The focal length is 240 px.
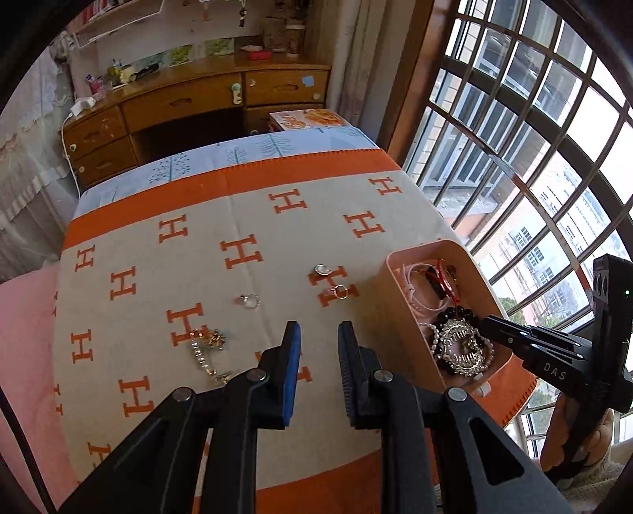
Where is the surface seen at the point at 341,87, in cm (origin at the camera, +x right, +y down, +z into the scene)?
(11.0, -74.9, 80.4)

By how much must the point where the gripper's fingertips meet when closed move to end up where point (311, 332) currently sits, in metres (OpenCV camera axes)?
(-0.004, 0.033, 0.122)

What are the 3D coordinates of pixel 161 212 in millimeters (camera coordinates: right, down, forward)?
(-238, -88, 317)

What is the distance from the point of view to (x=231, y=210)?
1.081 ft

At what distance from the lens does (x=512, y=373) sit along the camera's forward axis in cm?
23.7

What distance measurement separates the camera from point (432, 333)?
0.252m

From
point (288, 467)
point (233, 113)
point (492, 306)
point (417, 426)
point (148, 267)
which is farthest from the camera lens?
point (233, 113)

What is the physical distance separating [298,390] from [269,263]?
15.1 centimetres

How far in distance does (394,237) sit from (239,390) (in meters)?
0.312

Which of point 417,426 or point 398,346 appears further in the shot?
point 398,346

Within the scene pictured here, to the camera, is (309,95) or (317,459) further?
(309,95)

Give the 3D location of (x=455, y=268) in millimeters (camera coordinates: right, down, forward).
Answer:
(196, 0, 298)

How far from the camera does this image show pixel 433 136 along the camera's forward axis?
80.7cm

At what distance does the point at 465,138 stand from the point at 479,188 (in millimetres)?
710

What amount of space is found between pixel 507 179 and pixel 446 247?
1811mm

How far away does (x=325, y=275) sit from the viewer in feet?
0.950

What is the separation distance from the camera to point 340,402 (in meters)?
0.215

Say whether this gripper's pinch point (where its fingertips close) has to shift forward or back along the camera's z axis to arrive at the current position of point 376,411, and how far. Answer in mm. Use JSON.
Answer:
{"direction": "back", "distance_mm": 65}

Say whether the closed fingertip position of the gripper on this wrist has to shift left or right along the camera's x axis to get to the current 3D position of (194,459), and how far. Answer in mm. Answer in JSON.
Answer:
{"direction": "left", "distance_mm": 33}

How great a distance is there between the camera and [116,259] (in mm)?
265

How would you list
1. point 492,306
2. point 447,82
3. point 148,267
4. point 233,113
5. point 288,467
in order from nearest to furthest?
point 288,467, point 492,306, point 148,267, point 447,82, point 233,113

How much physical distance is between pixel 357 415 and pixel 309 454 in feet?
0.590

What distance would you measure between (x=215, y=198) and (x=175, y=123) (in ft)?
2.505

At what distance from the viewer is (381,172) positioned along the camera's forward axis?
417 millimetres

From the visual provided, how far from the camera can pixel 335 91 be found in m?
0.813

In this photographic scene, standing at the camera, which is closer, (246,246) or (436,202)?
(246,246)

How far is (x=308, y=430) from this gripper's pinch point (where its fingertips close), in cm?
13.9
